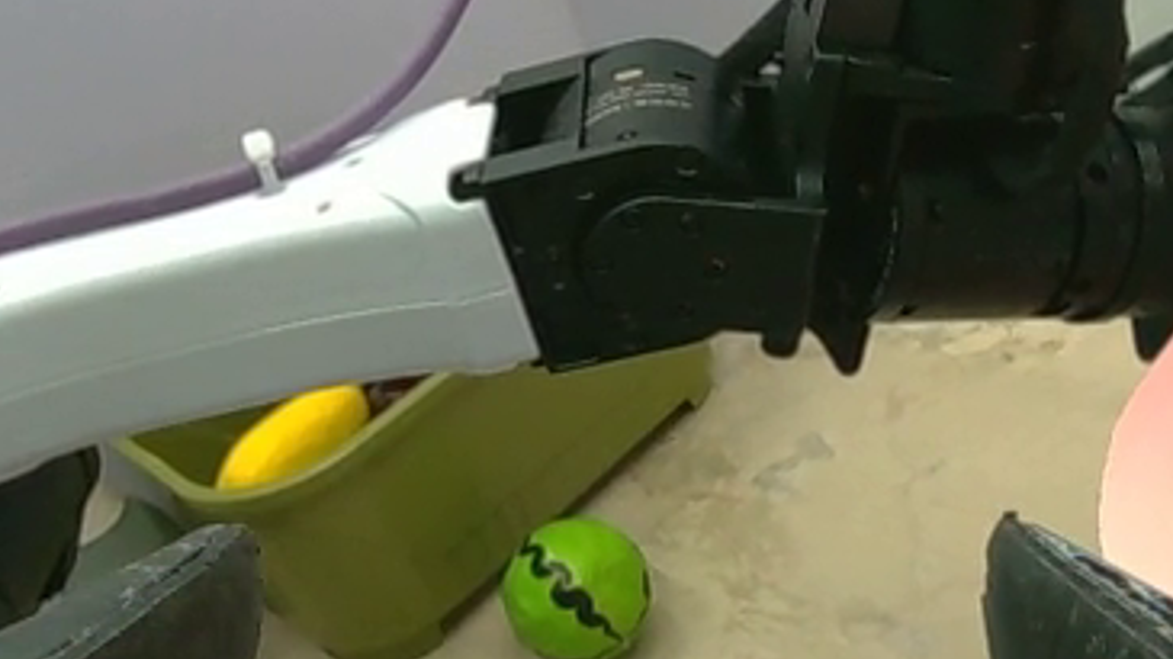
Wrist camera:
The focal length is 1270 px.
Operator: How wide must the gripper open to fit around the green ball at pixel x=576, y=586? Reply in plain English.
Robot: The true width of the green ball at pixel x=576, y=586 is 3.0 inches.
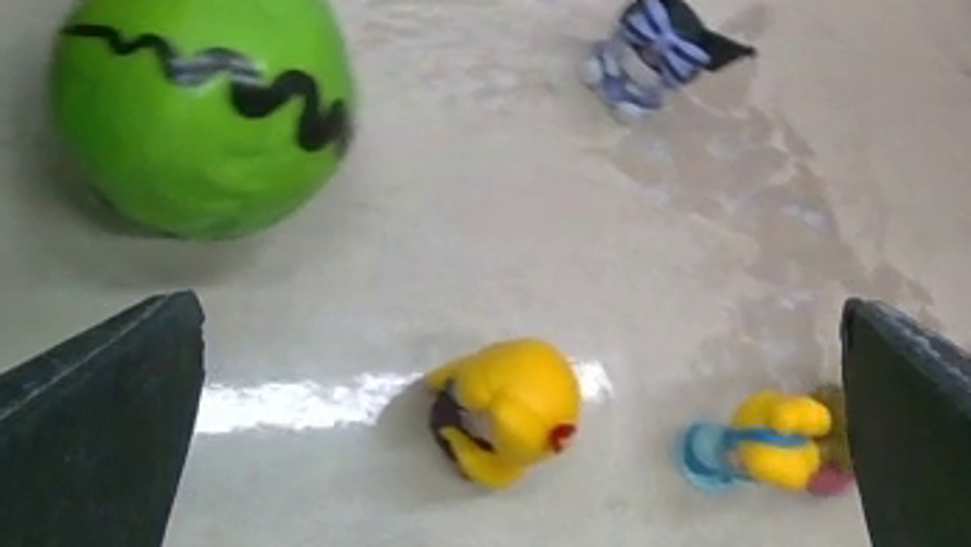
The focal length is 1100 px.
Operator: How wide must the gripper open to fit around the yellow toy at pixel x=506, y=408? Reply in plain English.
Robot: The true width of the yellow toy at pixel x=506, y=408 is 1.4 inches.
